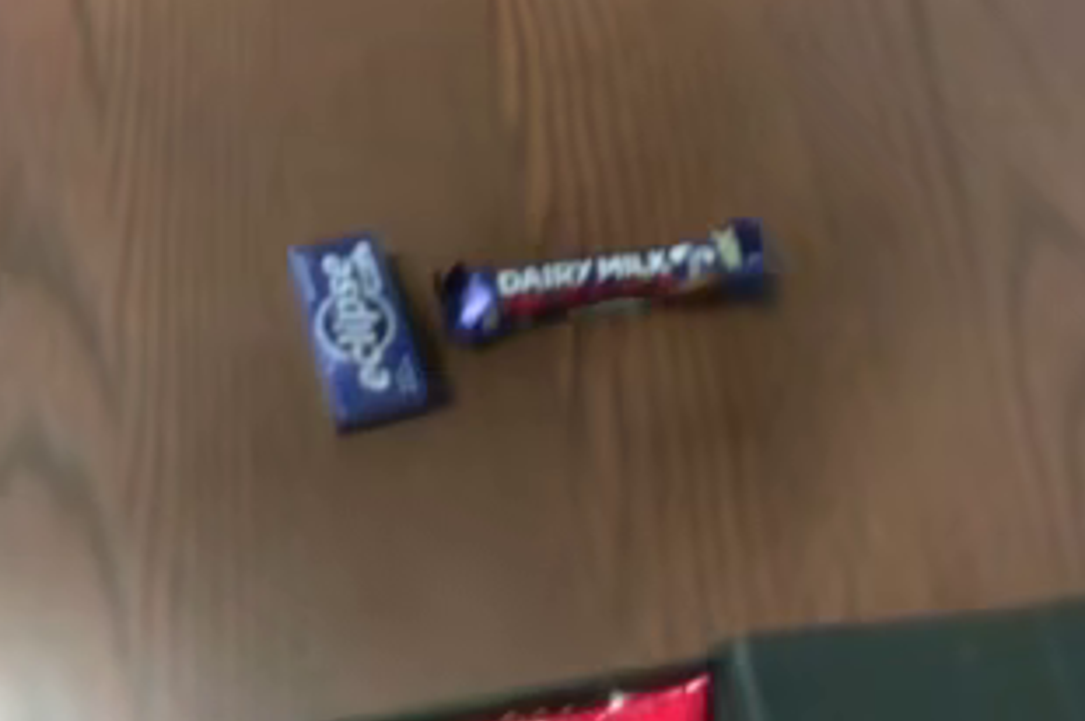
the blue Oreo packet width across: 4 cm.
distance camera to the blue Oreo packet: 45 cm.
